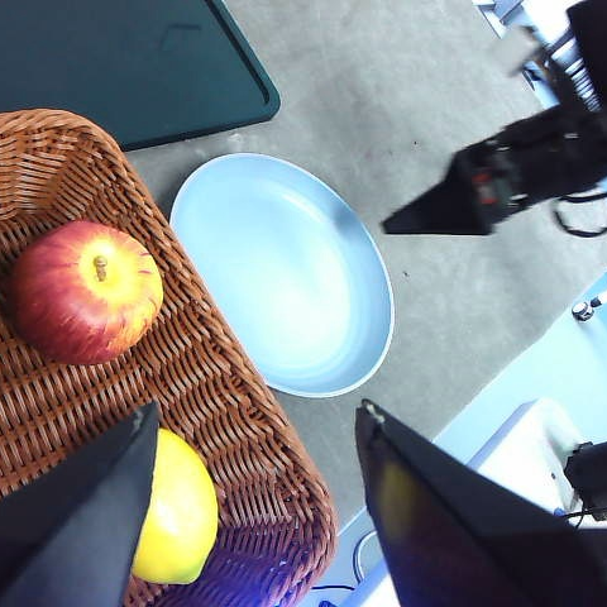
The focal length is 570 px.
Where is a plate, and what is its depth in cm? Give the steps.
Position in the image: (290, 264)
Opposite edges: (225, 155), (361, 382)
Apparent size = √((361 - 225)² + (382 - 155)²) = 265 px
True size ≈ 20.3 cm
Distance = focal length · true size / apparent size = 570 · 20.3 / 265 = 43.7 cm
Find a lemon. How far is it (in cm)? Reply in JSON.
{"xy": [180, 508], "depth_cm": 11.0}
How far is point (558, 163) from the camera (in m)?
0.367
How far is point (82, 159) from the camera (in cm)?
34.3
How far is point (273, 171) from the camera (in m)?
0.476
